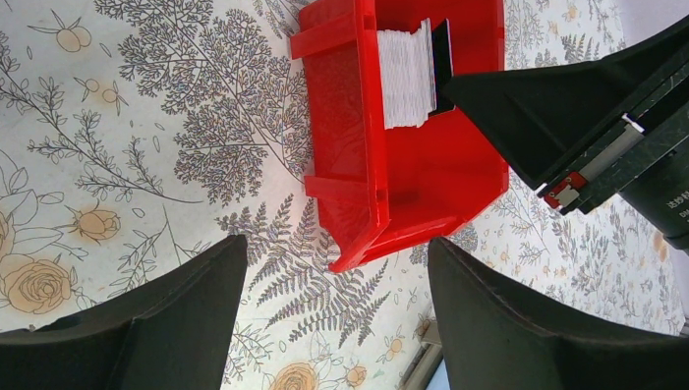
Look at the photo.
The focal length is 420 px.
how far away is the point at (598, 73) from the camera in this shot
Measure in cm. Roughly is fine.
19
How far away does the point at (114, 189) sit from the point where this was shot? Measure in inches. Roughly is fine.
9
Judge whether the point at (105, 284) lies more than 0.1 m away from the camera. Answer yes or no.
yes
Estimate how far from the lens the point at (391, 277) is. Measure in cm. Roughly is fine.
34
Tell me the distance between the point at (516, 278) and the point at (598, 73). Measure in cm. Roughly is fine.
30
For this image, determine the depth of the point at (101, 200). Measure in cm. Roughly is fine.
22
